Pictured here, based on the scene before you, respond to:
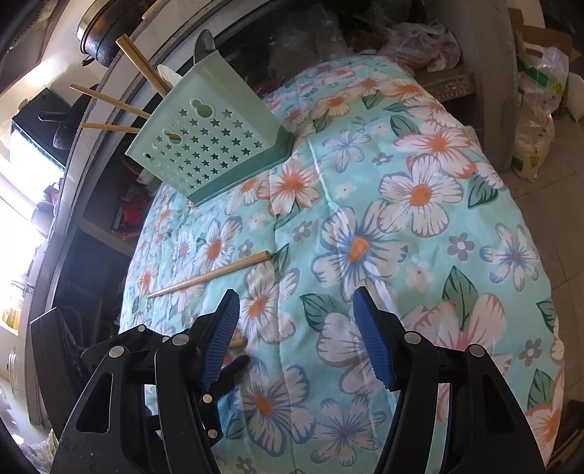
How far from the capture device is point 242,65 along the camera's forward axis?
605 mm

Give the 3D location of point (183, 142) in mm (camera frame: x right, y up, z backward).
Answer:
(-126, 109, -231)

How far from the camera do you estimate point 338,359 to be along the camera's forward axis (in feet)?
0.403

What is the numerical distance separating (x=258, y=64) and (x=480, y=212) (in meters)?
0.821

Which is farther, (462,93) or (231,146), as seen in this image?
(462,93)

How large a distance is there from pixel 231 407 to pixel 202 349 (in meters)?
0.110

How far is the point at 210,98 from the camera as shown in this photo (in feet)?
0.594

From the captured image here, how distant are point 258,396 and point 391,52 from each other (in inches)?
24.85

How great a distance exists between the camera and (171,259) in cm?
29.6

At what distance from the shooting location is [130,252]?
0.892 metres

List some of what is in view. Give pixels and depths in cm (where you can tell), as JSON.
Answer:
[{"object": "mint-green star-punched holder", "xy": [209, 152], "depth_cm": 24.4}, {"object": "cloth-covered table", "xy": [405, 253], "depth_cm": 13.1}, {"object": "metal pot", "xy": [104, 35]}]

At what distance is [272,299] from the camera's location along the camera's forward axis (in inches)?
6.52

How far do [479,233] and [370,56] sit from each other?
0.356 m

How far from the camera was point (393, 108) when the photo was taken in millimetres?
195

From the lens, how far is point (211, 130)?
0.217m

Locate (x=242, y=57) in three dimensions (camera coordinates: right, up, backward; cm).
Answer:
(-17.1, 59.5, -58.5)

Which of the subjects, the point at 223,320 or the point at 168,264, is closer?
the point at 223,320
